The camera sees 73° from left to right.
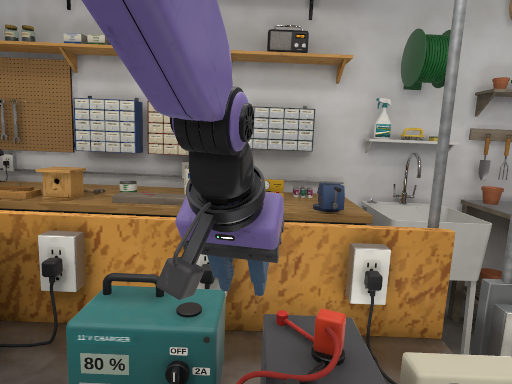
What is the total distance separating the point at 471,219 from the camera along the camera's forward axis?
2096 mm

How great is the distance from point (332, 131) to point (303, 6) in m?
0.842

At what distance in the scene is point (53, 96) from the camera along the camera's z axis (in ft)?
7.790

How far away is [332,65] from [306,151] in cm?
60.1

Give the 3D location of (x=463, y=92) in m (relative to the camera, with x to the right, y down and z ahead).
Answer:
(1.416, -0.679, 2.375)

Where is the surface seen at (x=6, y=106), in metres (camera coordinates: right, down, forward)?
(-1.711, -0.586, 2.386)

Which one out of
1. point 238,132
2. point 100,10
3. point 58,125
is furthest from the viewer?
point 58,125

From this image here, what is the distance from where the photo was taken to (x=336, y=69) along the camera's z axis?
92.80 inches

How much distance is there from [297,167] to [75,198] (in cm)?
141.3

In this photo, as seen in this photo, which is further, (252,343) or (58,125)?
(58,125)

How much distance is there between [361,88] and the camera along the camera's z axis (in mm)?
2375

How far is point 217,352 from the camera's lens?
0.510 metres

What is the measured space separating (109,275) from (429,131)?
94.60 inches

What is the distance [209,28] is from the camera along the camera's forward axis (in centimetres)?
19.1

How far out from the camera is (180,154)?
2.305 metres

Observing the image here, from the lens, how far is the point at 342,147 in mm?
2437

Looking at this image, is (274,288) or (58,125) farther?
(58,125)

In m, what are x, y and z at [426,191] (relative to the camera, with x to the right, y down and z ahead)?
(1.216, -0.004, 2.481)

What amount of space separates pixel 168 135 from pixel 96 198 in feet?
2.016

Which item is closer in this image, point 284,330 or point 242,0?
point 284,330

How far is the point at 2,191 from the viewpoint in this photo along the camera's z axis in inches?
72.63

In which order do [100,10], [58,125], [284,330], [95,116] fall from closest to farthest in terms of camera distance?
[100,10] < [284,330] < [95,116] < [58,125]

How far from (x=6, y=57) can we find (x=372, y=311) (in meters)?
2.770
